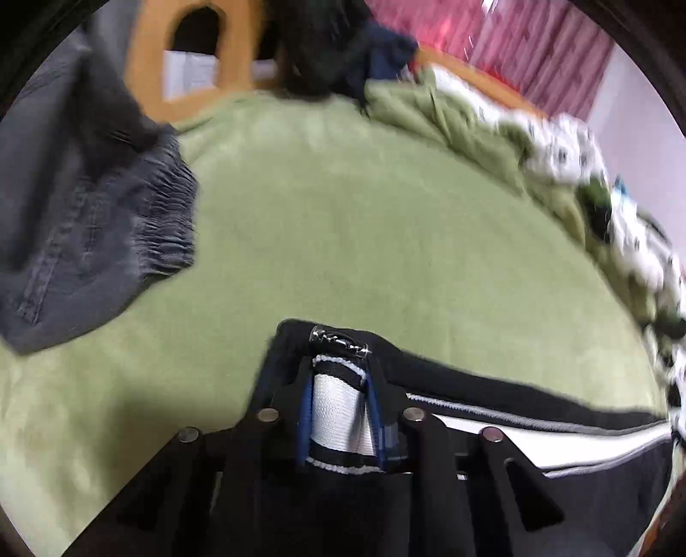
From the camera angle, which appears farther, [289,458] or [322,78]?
[322,78]

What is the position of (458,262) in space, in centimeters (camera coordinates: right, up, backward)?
(12.0, 3.6, -24.6)

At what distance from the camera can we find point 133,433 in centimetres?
9.2

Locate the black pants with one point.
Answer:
(493, 388)

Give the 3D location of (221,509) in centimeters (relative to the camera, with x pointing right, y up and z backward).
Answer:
(-2.6, -4.6, -4.0)

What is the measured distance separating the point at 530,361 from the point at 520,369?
0.021 m

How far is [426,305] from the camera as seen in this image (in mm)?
198

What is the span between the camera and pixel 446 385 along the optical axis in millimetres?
148

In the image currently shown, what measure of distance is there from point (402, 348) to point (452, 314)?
6.3 cm

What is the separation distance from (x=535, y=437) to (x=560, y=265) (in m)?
0.365

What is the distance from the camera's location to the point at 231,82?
0.343 m

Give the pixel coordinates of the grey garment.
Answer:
(86, 223)

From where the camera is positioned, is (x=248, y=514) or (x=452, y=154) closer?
(x=248, y=514)

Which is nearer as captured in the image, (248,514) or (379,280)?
(248,514)

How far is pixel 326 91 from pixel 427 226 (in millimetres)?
518

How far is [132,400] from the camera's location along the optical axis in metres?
0.102

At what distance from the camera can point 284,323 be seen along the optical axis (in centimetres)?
14.1

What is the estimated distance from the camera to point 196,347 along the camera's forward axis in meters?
0.134

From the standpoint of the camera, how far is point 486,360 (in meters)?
0.181
